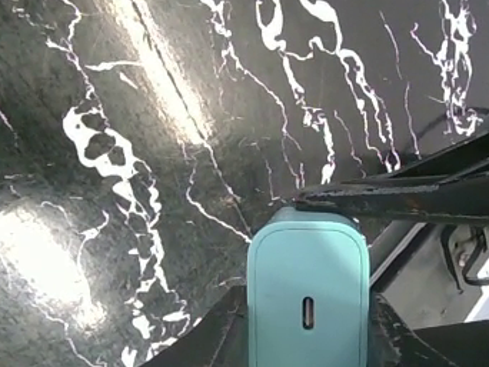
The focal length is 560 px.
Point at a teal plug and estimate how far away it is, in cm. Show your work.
Position in the image: (308, 263)
Edge pixels: (248, 304), (368, 304)
Span in pixels = 368 - 248 = 120 px
Actual span: about 2.7 cm
Distance from the camera = focal length * actual span / span in pixels = 560 * 2.7 / 120 = 12.6 cm
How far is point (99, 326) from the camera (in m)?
0.286
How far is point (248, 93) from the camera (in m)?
0.329
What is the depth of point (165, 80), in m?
0.290
